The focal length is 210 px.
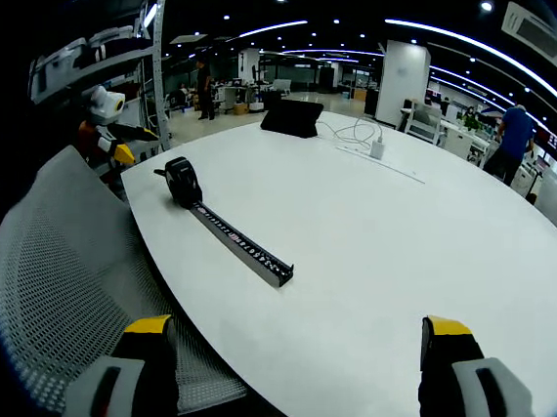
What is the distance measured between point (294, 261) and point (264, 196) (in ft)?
0.542

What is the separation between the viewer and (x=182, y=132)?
318.3cm

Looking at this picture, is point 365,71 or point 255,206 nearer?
point 255,206

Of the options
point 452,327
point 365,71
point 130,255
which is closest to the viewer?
point 452,327

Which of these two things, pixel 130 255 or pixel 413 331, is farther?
pixel 130 255

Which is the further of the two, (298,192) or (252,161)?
(252,161)

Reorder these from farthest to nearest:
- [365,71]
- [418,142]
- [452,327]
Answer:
[365,71] → [418,142] → [452,327]

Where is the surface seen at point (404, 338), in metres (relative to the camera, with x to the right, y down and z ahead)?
(0.145, 0.151, 0.174)

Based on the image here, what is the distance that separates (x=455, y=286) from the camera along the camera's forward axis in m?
0.219

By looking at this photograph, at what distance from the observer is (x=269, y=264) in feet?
0.840

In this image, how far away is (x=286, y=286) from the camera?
0.244 metres

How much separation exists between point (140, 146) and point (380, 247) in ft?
4.057

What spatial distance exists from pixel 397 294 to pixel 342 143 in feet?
1.928

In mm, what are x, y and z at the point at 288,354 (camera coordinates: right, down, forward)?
(8, 149, 173)

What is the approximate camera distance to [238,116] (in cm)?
390.5

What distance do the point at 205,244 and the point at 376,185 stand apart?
1.289 ft

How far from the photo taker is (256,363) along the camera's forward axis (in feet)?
0.541

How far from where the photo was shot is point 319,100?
450.6 cm

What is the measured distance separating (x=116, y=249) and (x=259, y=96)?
4.674 m

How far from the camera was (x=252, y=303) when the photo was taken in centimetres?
22.4

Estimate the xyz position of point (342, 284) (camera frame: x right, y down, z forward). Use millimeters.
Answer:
(81, 97, 244)

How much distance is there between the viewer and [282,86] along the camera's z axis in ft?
14.696

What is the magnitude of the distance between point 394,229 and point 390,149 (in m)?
0.486
